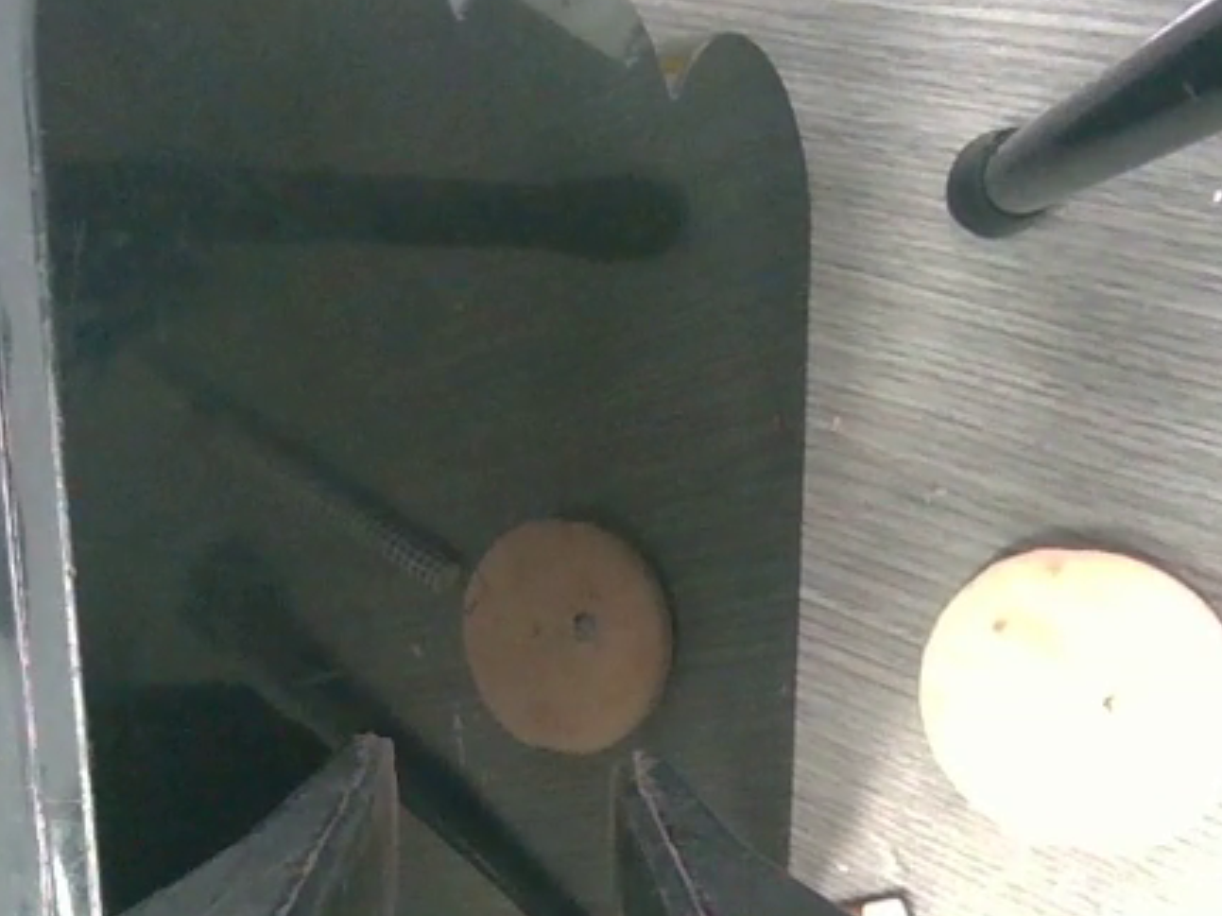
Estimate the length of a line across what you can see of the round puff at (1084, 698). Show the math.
Actual size: about 5.8 cm
Edges: (1056, 842), (1113, 553)
Apparent size = sqrt((1113 - 1056)^2 + (842 - 553)^2) = 295 px
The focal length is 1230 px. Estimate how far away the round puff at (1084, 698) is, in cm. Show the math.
Distance = focal length * actual size / apparent size = 1230 * 5.8 / 295 = 24.2 cm
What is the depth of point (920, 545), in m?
0.256
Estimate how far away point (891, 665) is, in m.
0.264
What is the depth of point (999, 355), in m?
0.241
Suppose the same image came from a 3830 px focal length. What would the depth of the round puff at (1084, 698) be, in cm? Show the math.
Distance = focal length * actual size / apparent size = 3830 * 5.8 / 295 = 75.3 cm
